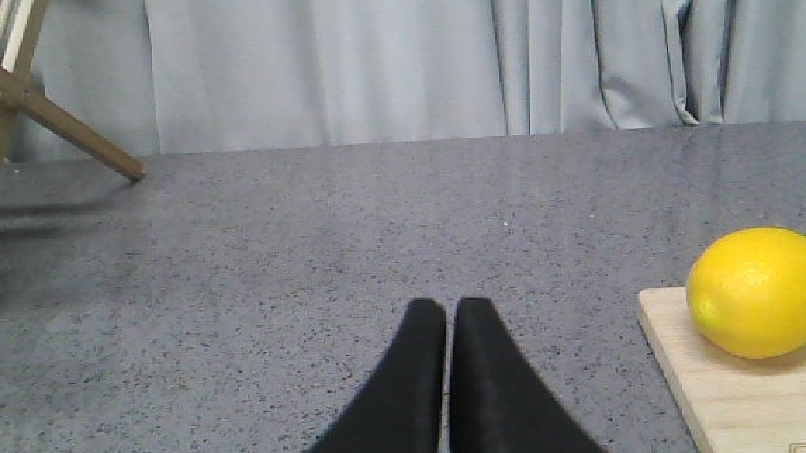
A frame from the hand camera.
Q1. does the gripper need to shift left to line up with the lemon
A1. nope

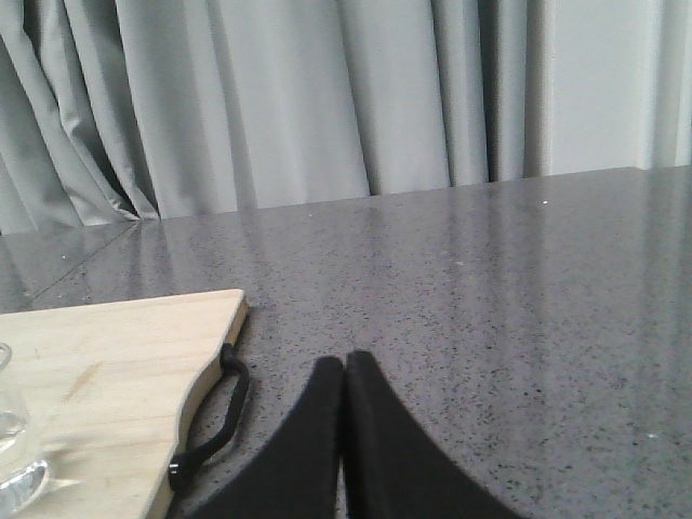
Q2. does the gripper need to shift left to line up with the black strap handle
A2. yep

